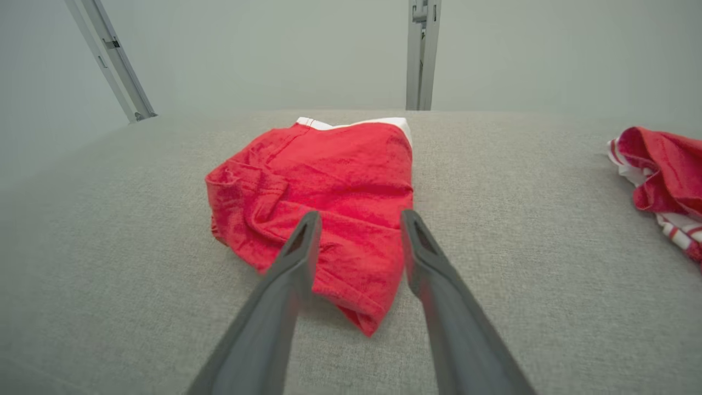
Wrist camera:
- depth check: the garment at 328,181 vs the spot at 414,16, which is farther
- The spot at 414,16.
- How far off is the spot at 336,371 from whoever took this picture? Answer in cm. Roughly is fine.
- About 17 centimeters.
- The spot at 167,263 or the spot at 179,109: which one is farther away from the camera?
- The spot at 179,109.
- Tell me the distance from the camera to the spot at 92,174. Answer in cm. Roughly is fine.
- About 37 centimeters.
